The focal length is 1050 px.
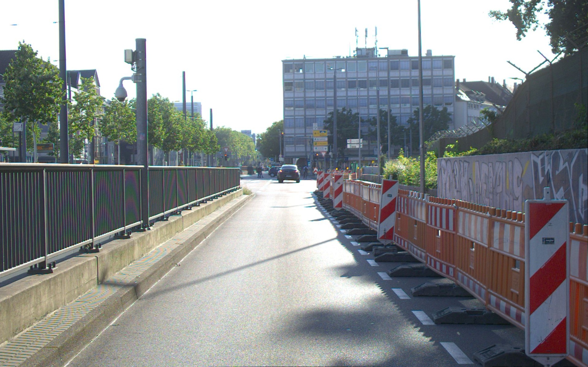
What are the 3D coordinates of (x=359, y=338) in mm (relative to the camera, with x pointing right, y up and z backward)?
(592, -1396, -9277)

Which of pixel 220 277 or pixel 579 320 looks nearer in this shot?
pixel 579 320

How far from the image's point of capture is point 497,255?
10.2 metres

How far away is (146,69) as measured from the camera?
1677cm

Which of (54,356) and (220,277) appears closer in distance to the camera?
(54,356)

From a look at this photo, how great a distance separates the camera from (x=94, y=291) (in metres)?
11.0

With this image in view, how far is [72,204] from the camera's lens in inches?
427

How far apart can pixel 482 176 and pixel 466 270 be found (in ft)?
45.6

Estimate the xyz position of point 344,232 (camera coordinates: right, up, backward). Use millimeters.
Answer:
(1189, -1178, -23588)

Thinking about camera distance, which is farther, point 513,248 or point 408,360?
point 513,248

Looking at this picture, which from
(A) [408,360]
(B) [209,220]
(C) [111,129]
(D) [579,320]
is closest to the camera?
(D) [579,320]

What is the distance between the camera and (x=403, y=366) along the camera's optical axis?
8.00m

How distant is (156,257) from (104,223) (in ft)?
9.31

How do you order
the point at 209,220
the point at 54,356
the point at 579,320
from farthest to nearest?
the point at 209,220, the point at 54,356, the point at 579,320

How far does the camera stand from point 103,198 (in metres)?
12.6

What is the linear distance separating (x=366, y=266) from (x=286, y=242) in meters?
4.73

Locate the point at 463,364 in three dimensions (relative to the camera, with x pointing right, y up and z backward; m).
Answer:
(1.33, -1.42, -8.14)

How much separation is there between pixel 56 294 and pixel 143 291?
8.29 ft

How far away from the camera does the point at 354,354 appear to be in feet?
27.8

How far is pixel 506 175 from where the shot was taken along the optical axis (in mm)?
22974

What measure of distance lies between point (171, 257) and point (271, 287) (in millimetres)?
2944

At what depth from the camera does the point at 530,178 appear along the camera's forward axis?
20544 mm

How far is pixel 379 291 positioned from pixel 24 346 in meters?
5.91
